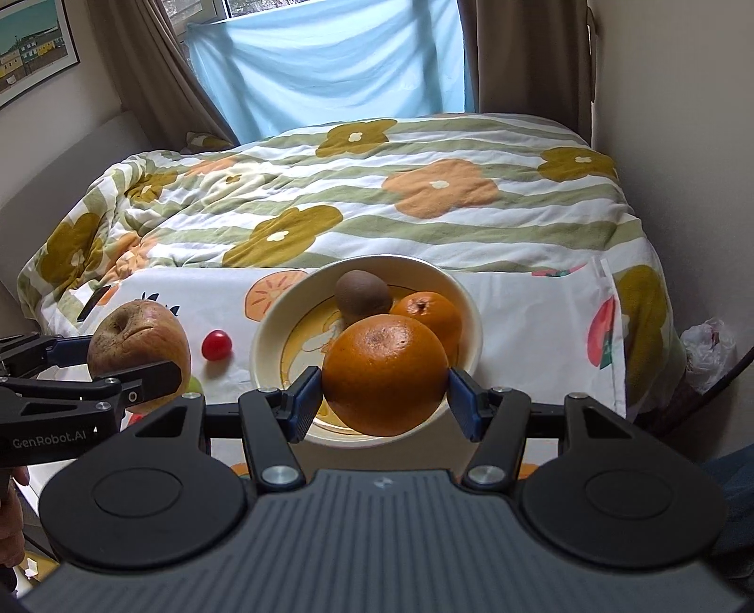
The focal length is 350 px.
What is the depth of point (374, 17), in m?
1.16
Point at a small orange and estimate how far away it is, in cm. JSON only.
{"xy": [386, 369], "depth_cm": 12.2}
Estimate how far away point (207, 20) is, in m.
1.16
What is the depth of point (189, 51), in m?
1.27
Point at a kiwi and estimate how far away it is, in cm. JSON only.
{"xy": [362, 294], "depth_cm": 31.6}
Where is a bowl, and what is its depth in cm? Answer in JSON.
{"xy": [289, 343], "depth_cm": 32.9}
